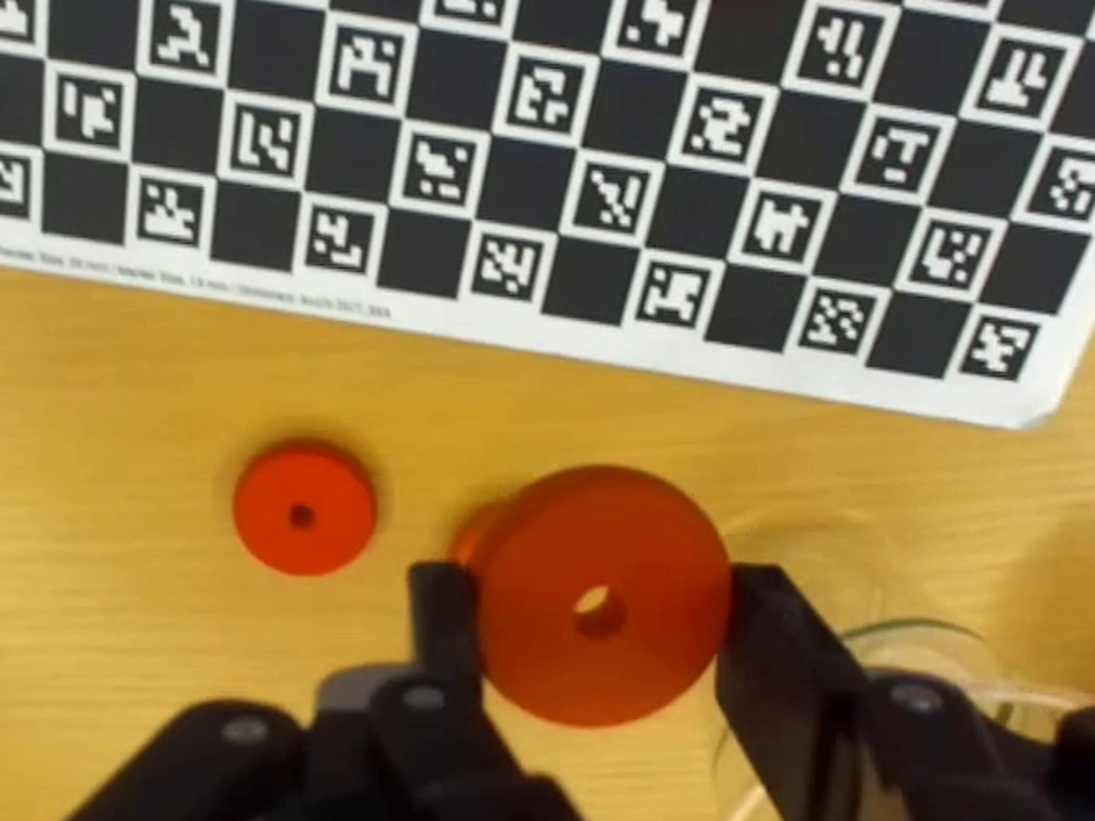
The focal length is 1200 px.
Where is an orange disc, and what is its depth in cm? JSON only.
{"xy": [548, 666], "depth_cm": 16.7}
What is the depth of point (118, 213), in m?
0.279
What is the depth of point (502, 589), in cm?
16.4
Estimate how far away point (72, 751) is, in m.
0.352
